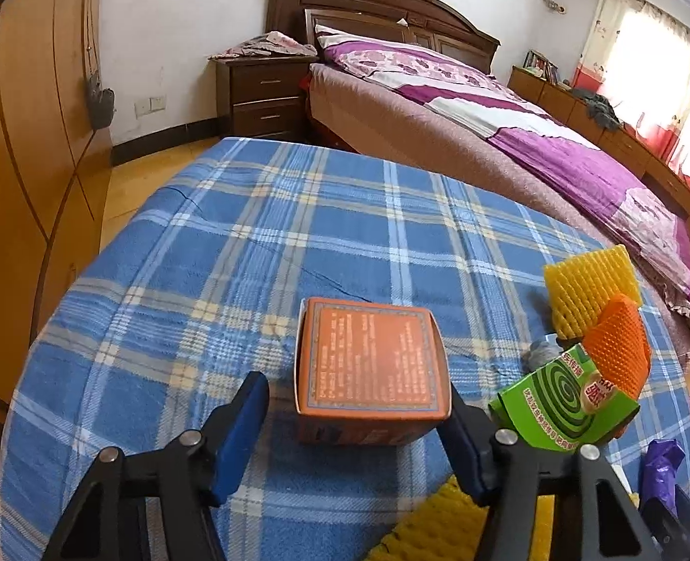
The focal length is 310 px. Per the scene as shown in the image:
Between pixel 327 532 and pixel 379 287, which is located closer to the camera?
pixel 327 532

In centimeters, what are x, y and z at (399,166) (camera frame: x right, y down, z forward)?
(5.4, -11.6, 29.0)

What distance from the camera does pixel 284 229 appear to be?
198 millimetres

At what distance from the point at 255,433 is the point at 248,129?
1.539 m

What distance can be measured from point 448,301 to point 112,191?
1.621 metres

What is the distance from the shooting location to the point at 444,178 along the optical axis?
29.1 centimetres

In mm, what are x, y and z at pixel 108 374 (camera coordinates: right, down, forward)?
(-116, 43, 110)

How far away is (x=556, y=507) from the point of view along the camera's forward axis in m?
0.050

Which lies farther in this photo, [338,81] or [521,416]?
[338,81]

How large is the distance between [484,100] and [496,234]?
136.3 centimetres

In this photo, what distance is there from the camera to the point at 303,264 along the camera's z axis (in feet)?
0.587

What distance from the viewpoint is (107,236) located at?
0.940 metres

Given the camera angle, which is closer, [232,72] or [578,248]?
[578,248]

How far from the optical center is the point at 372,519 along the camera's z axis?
9.3 centimetres

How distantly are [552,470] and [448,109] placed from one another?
1082 mm

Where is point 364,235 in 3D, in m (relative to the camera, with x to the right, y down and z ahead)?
(0.013, -0.031, 0.206)

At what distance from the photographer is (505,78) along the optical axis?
236.9cm

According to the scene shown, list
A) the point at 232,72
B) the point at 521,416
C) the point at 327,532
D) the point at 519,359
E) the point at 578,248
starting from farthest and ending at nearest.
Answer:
the point at 232,72 → the point at 578,248 → the point at 519,359 → the point at 521,416 → the point at 327,532

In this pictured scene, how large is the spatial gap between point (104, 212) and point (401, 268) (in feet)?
4.687

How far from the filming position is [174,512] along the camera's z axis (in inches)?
1.70

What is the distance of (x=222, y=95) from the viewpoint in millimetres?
1258

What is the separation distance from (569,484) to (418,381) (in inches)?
2.33

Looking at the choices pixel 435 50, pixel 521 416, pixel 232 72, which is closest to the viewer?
pixel 521 416
